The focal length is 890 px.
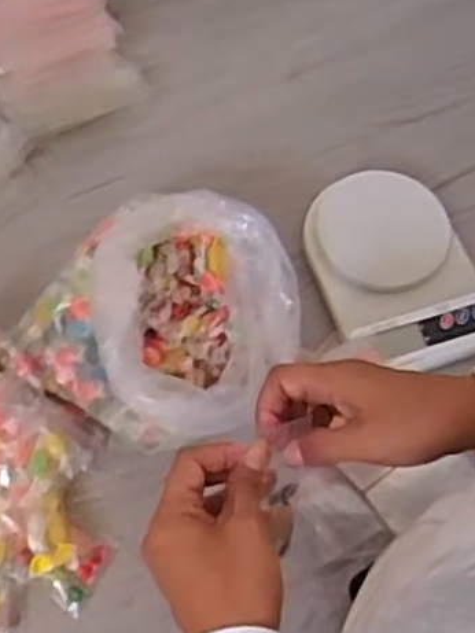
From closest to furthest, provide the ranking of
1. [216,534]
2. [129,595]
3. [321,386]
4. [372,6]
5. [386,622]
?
[386,622] < [216,534] < [321,386] < [129,595] < [372,6]

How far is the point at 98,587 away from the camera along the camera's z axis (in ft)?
2.168

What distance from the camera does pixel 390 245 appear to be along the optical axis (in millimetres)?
750

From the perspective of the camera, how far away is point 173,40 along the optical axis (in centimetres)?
88.1

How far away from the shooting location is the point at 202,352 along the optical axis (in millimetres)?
686

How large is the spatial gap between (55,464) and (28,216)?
23.7 cm

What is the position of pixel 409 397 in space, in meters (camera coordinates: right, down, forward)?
(0.099, 0.045, 0.521)

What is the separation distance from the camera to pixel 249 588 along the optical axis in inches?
18.71

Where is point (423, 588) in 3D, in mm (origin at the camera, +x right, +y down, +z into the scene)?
(58, 84, 294)

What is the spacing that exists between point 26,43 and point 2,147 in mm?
101

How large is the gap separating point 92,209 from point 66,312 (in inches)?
6.17

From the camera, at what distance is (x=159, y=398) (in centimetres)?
61.9

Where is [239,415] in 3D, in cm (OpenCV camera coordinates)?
(0.2, 6.5, 62.4)

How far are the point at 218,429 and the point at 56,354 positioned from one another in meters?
0.139

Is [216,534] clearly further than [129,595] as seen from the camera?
No

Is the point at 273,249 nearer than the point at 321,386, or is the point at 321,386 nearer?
the point at 321,386

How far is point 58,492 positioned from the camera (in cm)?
66.8

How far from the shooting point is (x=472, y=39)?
0.915m

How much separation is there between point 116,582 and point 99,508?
54 millimetres

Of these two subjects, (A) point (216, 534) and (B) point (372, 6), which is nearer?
(A) point (216, 534)

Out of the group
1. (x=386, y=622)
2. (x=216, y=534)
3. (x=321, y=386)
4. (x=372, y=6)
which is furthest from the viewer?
(x=372, y=6)

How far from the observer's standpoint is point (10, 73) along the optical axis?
0.799 meters

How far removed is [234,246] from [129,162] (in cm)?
16.9
